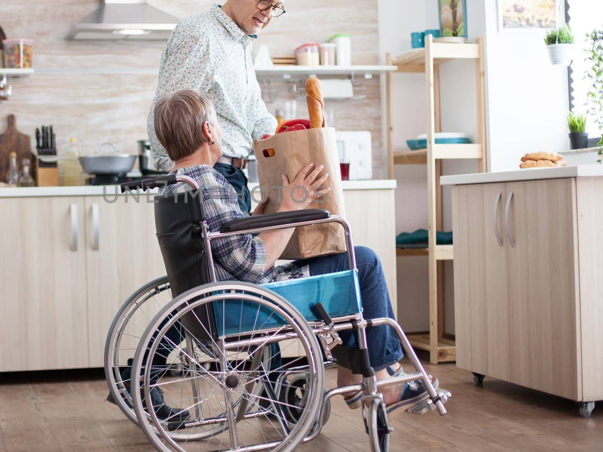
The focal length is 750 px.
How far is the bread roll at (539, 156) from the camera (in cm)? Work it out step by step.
Edge pixels: (521, 156), (563, 157)
Actual size ~ 16.0 cm
Apparent size = sqrt((563 - 521)**2 + (157 - 156)**2) = 42 px
Depth = focal length * actual size / apparent size = 750 * 16.0 / 42 = 285.7 cm
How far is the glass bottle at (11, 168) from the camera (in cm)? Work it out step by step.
Edge pixels: (15, 152), (11, 185)
Actual size ~ 16.8 cm
Apparent size = sqrt((15 - 11)**2 + (185 - 152)**2) = 33 px
Depth = focal length * actual size / apparent size = 750 * 16.8 / 33 = 381.8 cm
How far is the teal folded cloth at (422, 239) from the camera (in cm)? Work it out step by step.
Edge pixels: (395, 240), (452, 235)
Actual size ~ 29.2 cm
Apparent size = sqrt((452 - 395)**2 + (240 - 235)**2) = 57 px
Depth = focal length * actual size / apparent size = 750 * 29.2 / 57 = 384.2 cm
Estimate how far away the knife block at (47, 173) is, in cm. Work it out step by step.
Edge pixels: (47, 156), (47, 186)
Actual size ~ 15.2 cm
Apparent size = 186 - 156 = 30 px
Depth = focal length * actual size / apparent size = 750 * 15.2 / 30 = 380.0 cm
